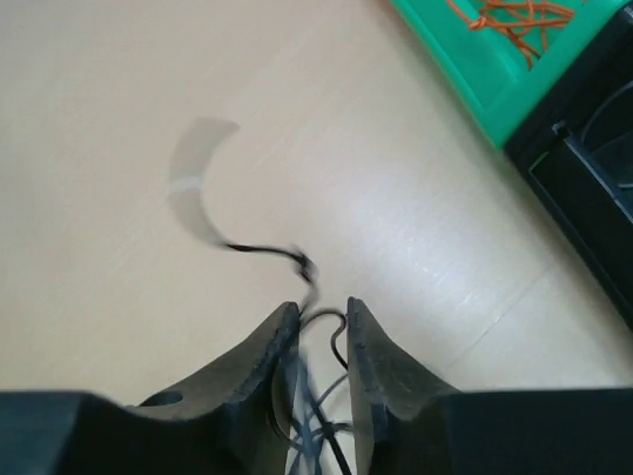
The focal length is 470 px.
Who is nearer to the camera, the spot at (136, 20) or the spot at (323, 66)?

the spot at (323, 66)

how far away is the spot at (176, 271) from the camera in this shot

roughly 10.4 inches

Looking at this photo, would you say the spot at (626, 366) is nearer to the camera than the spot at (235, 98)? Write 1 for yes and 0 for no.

1

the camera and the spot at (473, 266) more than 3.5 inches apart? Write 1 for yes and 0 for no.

1

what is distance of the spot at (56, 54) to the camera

roughly 14.6 inches

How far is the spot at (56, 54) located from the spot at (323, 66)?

roughly 9.1 inches

